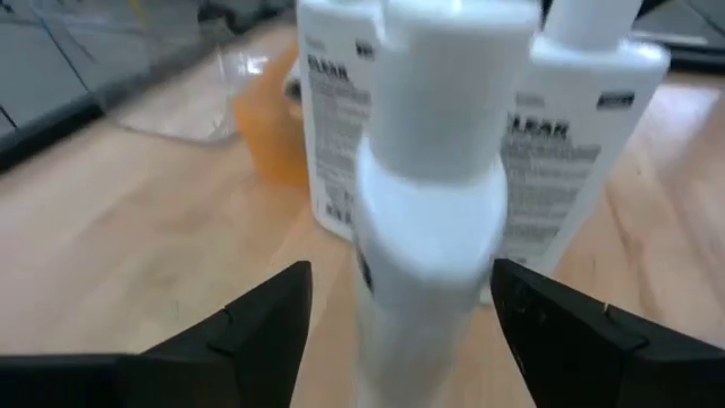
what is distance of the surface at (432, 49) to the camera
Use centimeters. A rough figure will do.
About 7 cm.
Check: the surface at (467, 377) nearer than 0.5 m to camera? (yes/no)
Yes.
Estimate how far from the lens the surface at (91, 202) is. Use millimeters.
About 285 mm.
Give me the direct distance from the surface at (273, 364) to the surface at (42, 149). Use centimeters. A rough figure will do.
About 39 cm.
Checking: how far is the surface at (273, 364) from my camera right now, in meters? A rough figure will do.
About 0.08 m.
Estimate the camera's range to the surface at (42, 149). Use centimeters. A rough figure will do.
About 33 cm.
